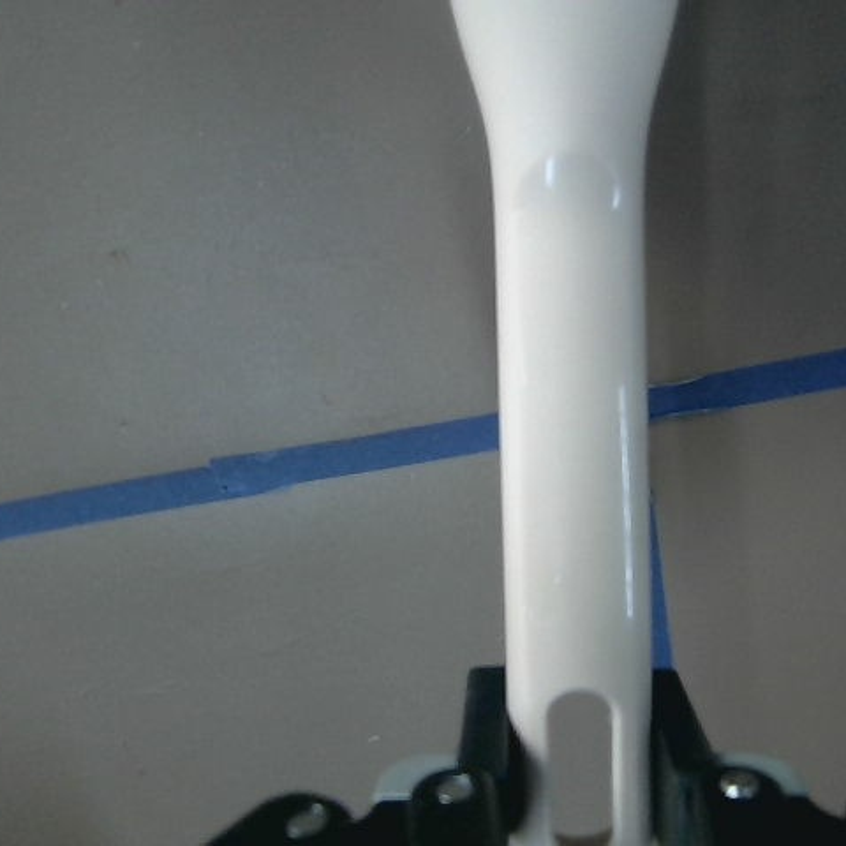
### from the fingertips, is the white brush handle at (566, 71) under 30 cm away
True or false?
true

